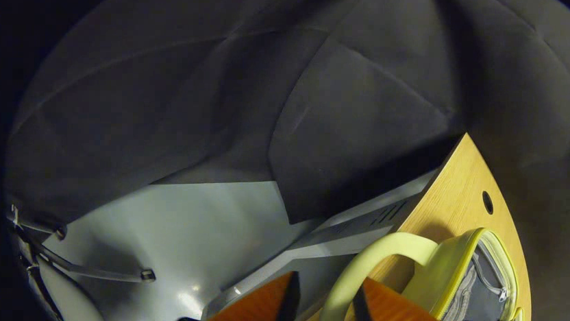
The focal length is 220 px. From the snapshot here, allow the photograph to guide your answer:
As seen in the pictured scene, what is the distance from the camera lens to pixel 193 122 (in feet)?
1.85

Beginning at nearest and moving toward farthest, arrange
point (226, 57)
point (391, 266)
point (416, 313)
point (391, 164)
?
point (416, 313), point (391, 266), point (226, 57), point (391, 164)

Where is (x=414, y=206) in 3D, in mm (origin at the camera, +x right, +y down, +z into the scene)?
(143, 55, 208)

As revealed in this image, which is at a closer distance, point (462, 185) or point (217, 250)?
point (462, 185)

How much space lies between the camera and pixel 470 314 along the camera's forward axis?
11.9 centimetres

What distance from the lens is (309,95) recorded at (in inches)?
23.13

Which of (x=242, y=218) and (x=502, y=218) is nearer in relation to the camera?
(x=502, y=218)

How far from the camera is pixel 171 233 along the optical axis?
739 millimetres

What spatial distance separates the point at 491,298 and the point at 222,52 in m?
0.67

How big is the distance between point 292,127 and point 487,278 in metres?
0.65

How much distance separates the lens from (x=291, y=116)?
0.66 meters

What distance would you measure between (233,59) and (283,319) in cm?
49.6

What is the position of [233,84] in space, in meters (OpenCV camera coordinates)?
(-0.133, -0.212, 0.499)

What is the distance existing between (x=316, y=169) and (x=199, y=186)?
50.0 centimetres

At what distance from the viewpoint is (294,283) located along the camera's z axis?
111 millimetres

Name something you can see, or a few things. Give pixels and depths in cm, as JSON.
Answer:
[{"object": "grey floor", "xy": [165, 231], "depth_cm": 73.5}, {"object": "suitcase", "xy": [464, 262], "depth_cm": 9.4}]

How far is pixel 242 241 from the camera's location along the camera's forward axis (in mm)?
808

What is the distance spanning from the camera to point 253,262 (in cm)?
77.2
